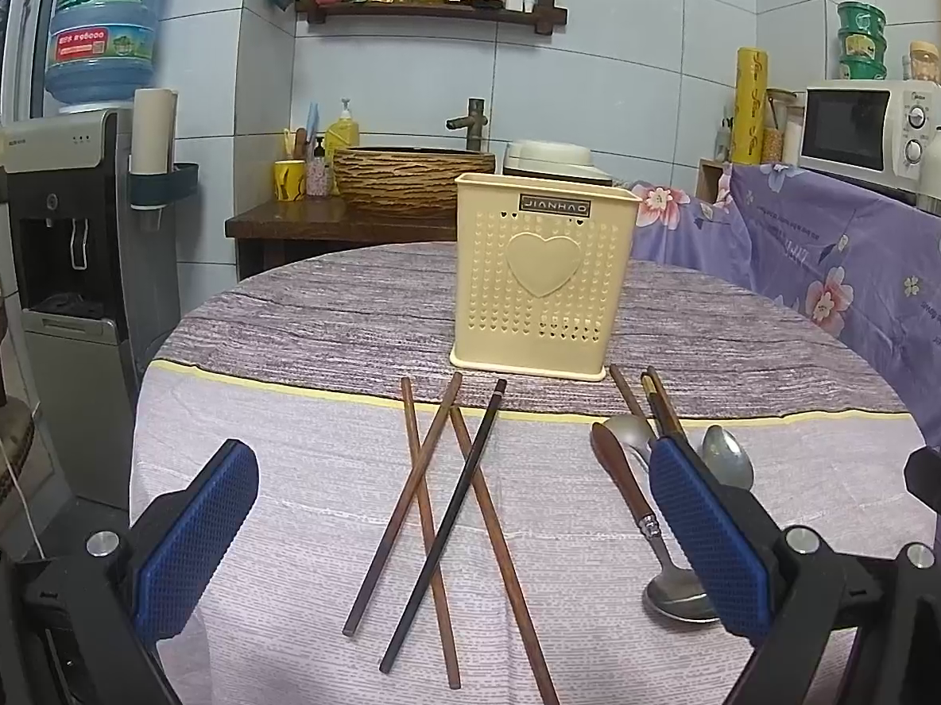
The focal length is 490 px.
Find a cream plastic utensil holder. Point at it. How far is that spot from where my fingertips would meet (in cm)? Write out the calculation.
Where the fingertips would meet: pixel (452, 428), depth ≈ 13.1 cm
Cream plastic utensil holder: pixel (542, 250), depth ≈ 36.3 cm
Ahead = object depth − fingertip depth = 36.3 − 13.1 = 23.2 cm
Right of the fingertips ≈ 6.8 cm
Down from the fingertips ≈ -7.3 cm
Distance = √(ahead² + right² + down²) = √(23.2² + 6.8² + (-7.3)²) = 25.3 cm
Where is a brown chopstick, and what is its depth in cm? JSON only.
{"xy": [458, 421], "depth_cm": 32.4}
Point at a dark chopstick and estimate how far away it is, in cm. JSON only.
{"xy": [498, 397], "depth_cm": 33.9}
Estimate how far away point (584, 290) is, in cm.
37.0
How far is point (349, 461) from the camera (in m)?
0.28
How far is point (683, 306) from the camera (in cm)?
58.7
